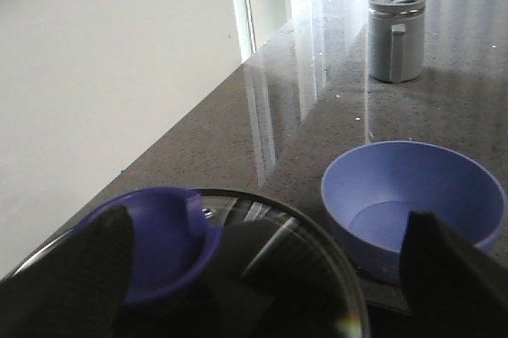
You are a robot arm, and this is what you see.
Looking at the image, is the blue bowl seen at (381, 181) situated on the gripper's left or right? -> Right
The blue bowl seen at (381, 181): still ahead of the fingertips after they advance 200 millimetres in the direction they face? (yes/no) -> Yes
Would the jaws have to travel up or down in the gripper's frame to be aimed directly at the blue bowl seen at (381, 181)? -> Down
